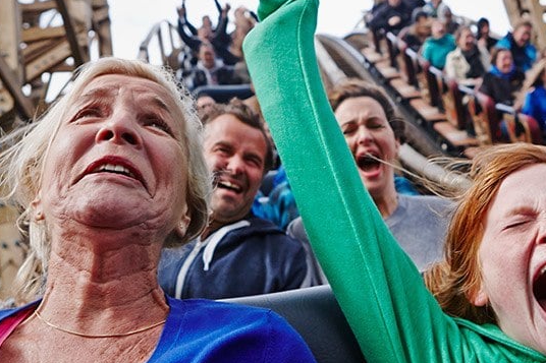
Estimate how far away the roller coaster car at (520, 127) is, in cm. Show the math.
Edge pixels: (501, 127), (540, 127)
Real span ≈ 27.0 cm
Span in pixels = 540 − 501 = 39 px
Focal length ≈ 660 px
Distance = focal length × real span ÷ span in pixels = 660 × 27.0 ÷ 39 = 456.9 cm
